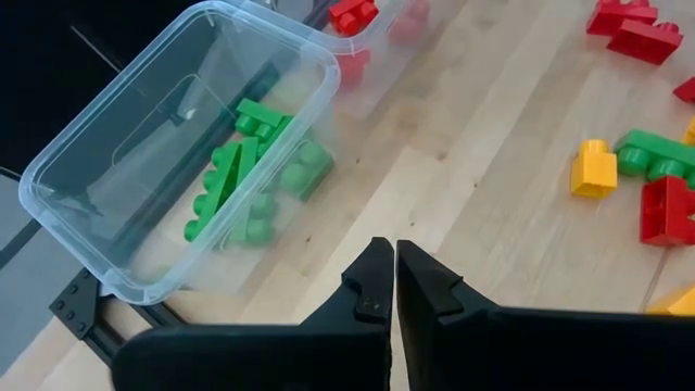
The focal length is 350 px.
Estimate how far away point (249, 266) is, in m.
0.394
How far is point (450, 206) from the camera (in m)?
0.393
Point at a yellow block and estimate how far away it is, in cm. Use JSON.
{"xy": [594, 166], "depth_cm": 35.6}
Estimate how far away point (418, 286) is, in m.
0.071
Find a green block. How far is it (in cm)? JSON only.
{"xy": [653, 155], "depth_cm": 35.6}
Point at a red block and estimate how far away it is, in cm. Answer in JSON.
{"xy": [667, 226], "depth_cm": 32.3}
